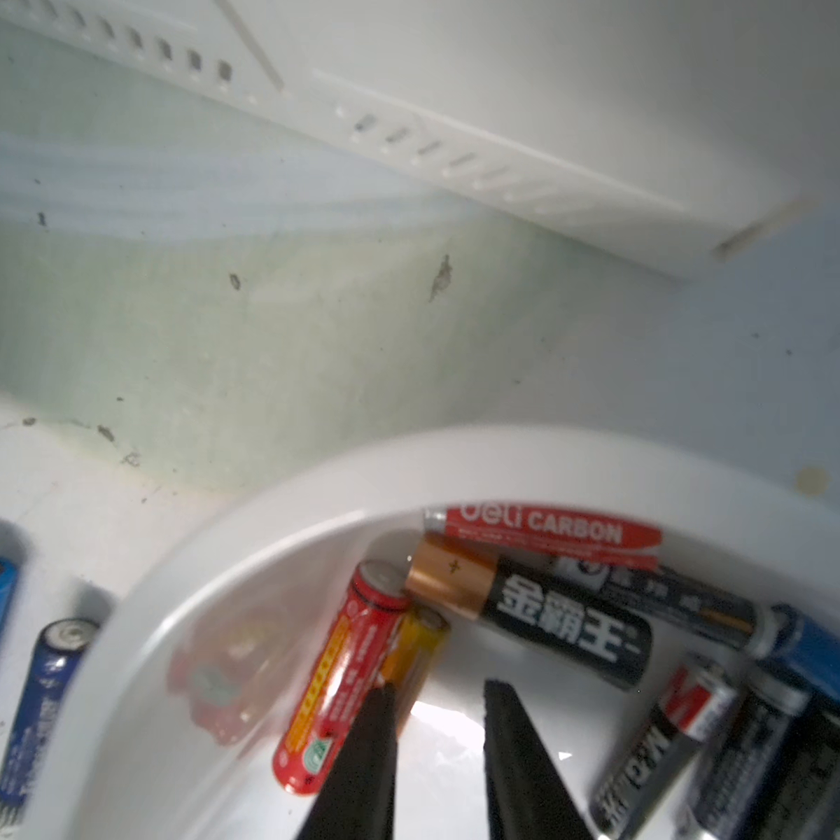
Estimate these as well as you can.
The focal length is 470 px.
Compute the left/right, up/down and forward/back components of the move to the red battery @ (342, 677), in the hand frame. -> 1.7 cm left, 0.3 cm up and 0.3 cm forward to reach the red battery @ (342, 677).
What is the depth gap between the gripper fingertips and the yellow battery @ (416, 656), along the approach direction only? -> The yellow battery @ (416, 656): 0.7 cm.
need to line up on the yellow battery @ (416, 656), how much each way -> Roughly 0.2 cm left and 0.4 cm up.
